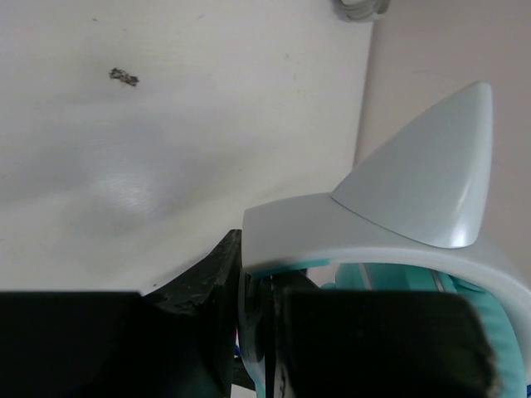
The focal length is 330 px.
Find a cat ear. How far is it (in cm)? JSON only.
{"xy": [421, 186], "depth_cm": 9.0}
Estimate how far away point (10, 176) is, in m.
0.267
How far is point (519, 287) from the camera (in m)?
0.098
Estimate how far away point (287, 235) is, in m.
0.100
